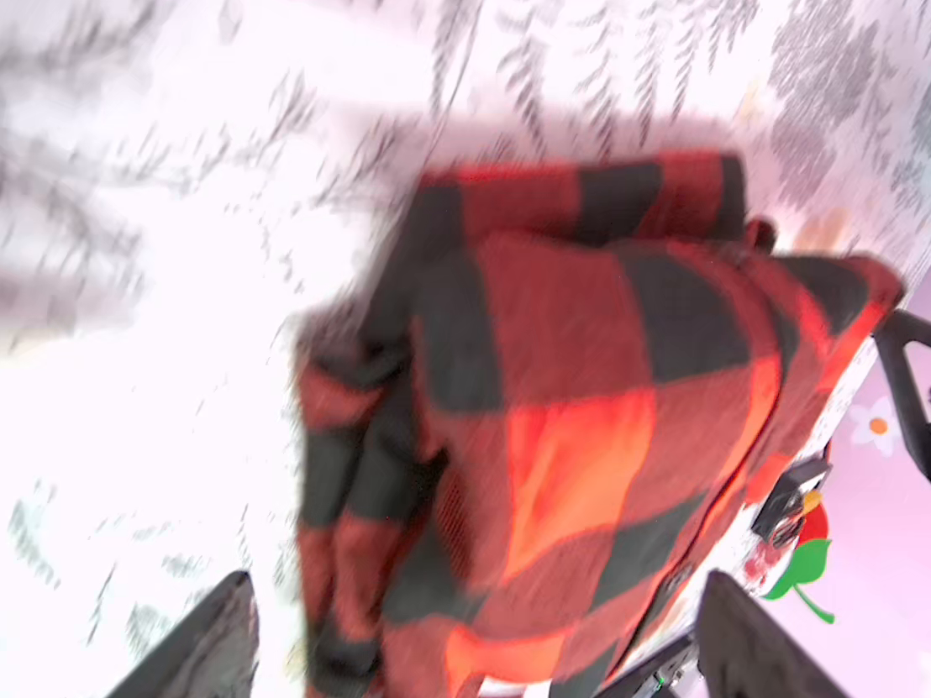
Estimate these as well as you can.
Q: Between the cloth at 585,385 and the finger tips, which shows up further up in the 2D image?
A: The cloth at 585,385.
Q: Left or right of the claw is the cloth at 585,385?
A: Right.
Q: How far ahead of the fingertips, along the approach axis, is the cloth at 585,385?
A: Approximately 4.3 centimeters.
